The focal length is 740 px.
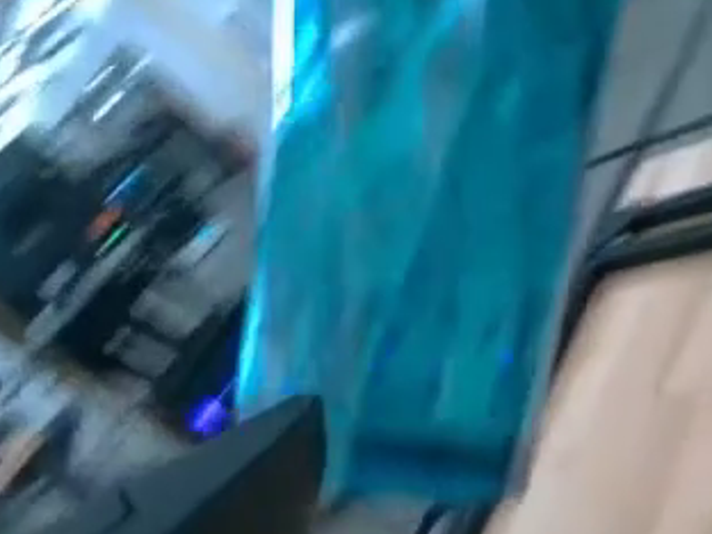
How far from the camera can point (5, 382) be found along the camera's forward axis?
2757 millimetres

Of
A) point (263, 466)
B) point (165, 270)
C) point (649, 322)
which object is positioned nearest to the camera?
point (263, 466)

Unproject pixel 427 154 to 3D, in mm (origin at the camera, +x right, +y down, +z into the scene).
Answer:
(16, -24, 159)

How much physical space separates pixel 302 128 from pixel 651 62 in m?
3.480

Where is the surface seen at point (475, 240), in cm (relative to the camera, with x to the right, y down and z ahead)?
(2.6, -0.6, 15.9)

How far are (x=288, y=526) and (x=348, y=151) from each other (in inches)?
3.47

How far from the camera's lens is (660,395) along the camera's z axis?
0.529 metres

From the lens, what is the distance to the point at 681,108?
106.56 inches

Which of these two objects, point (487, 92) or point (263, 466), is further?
point (487, 92)

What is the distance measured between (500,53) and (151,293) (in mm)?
3014

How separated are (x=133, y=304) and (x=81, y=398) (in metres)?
0.377

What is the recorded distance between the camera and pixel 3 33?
426.3 cm

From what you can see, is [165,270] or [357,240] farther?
[165,270]

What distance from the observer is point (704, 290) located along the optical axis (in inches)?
22.78

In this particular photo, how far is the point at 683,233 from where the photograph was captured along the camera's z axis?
63.4 centimetres

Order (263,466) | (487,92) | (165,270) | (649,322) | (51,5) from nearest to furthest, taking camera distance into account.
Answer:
(263,466) < (487,92) < (649,322) < (165,270) < (51,5)

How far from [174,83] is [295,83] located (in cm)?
468.5

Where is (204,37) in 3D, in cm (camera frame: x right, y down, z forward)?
(-86.7, -135.9, 469.9)

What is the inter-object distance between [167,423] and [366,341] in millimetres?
2368

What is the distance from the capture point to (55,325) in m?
2.737

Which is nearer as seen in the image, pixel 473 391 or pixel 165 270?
pixel 473 391

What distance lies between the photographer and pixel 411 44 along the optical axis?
16.0cm

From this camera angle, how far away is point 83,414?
110.99 inches
